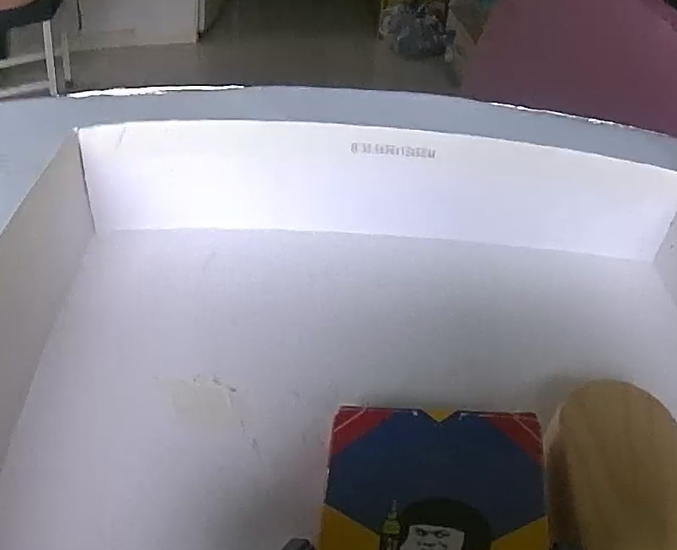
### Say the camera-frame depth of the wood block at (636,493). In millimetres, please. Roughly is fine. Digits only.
153

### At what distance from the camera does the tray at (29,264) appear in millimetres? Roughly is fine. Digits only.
205

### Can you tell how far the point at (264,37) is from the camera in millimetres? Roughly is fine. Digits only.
2587

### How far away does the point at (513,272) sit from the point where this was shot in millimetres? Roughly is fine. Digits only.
261

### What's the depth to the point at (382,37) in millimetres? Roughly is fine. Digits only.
2630

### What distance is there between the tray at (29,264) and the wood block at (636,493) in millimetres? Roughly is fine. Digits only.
210

